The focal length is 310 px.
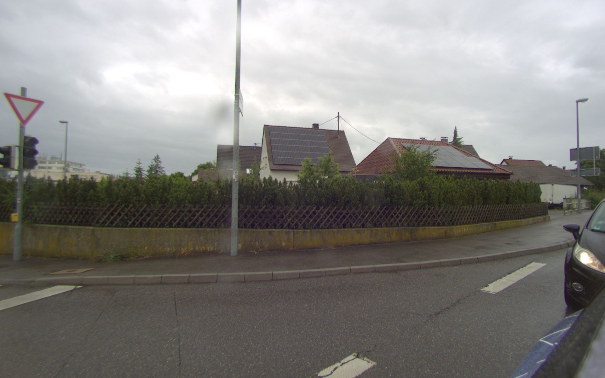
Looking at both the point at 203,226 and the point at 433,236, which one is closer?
the point at 203,226

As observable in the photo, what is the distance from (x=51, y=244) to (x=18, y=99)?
363 centimetres

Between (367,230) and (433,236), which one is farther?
(433,236)

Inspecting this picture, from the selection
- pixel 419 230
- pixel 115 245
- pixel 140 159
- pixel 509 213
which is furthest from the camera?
pixel 140 159

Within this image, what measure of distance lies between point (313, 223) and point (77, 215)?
6.19 m

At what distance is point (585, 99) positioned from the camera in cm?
2245

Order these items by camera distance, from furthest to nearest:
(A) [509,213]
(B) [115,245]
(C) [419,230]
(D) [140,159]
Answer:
(D) [140,159] > (A) [509,213] > (C) [419,230] > (B) [115,245]

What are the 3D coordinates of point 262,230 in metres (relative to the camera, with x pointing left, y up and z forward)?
(0.89, -1.07, 7.76)

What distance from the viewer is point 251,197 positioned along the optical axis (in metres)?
8.08

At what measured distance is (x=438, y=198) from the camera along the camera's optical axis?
9217mm

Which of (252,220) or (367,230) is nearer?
(252,220)

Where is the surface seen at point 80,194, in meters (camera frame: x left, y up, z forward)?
(5.76, -0.24, 8.27)

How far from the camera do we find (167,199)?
8.12 metres

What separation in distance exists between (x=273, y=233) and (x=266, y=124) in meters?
27.1

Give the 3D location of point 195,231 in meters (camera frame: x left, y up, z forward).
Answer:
(2.55, -1.11, 7.75)

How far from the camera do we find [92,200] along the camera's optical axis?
8313mm

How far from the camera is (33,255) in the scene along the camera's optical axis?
8.38m

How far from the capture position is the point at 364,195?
8950mm

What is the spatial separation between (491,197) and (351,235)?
20.5 feet

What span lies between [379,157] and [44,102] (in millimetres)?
18557

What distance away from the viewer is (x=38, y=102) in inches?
325

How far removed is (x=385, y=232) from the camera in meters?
8.54

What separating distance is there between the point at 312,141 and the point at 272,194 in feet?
84.3
